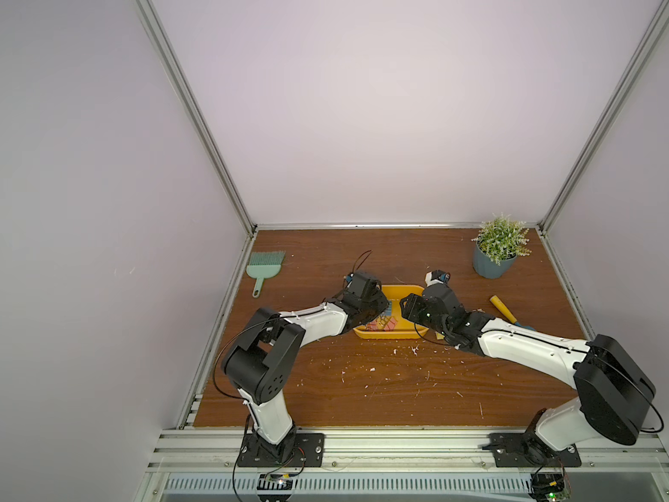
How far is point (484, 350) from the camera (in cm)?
59.7
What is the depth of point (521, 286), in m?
1.070
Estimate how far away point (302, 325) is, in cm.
53.6
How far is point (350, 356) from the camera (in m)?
0.899
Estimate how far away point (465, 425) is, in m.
0.790
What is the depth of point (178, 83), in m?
0.835
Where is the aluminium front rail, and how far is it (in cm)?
(404, 447), 76.2 cm
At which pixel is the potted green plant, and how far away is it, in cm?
(499, 241), 95.7 cm
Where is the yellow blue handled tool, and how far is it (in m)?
(495, 300), 0.999 m
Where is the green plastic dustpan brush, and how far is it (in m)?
(262, 265), 1.122 m
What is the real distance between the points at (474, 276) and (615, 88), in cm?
66.6
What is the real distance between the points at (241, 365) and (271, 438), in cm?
22.9
